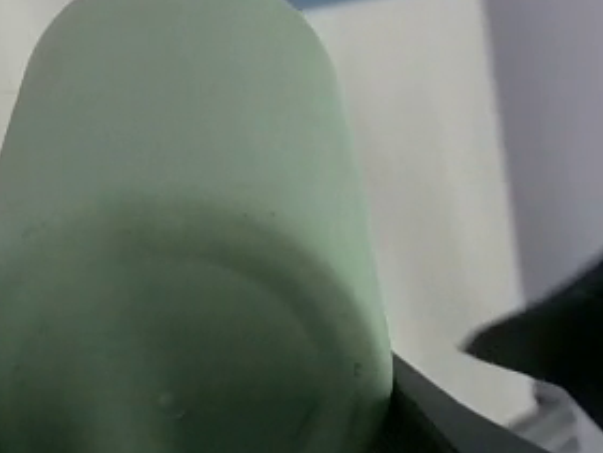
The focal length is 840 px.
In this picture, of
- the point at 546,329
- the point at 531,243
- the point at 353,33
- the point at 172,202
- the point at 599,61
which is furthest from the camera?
the point at 531,243

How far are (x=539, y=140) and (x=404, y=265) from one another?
0.28m

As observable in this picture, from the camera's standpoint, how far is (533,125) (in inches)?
37.38

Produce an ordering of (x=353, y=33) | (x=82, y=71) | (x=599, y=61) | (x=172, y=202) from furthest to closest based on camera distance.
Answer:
(x=599, y=61), (x=353, y=33), (x=82, y=71), (x=172, y=202)

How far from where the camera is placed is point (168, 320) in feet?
0.34

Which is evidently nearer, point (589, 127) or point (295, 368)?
point (295, 368)

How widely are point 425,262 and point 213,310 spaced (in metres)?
0.69

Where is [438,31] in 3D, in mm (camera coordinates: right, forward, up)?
(126, 824, 183)

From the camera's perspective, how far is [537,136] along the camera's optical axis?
0.95 m

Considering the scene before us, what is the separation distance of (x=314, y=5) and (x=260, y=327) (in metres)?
0.53

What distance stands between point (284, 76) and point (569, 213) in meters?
0.85

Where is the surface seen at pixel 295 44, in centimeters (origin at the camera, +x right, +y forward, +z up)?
(-0.1, 14.5, 3.1)

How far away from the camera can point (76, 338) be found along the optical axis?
4.00 inches

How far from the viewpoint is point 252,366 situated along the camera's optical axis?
0.348 feet

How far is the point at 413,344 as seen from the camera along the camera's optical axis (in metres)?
0.76

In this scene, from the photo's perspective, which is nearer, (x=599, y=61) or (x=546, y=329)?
(x=546, y=329)

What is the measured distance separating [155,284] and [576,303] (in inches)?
13.21

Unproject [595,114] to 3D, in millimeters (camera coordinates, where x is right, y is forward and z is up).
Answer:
(294, 908, 113)

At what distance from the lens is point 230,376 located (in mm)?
106

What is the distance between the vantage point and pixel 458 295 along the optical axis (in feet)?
2.68

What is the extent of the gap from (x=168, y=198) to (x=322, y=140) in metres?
0.04

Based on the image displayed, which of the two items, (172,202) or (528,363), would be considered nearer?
(172,202)

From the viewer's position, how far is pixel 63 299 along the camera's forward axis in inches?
3.93
